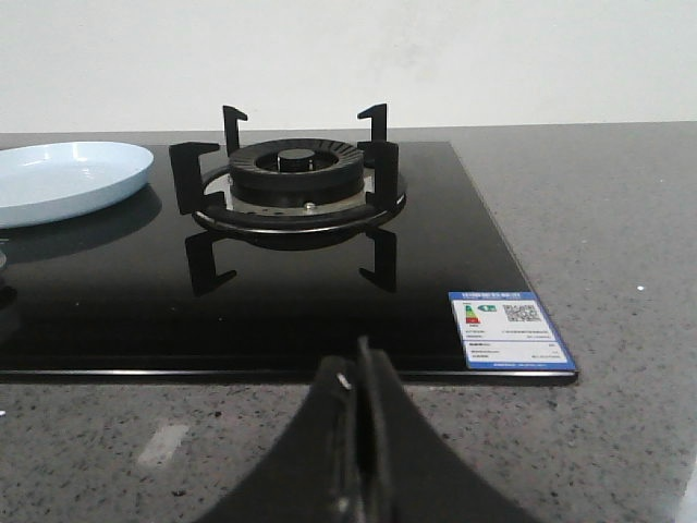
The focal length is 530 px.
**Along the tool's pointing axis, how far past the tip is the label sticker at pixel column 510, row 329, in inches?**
5.4 in.

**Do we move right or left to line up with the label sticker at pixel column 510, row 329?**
Right.

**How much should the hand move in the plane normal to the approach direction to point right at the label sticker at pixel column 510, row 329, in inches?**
3.0 in right, 2.3 in down.

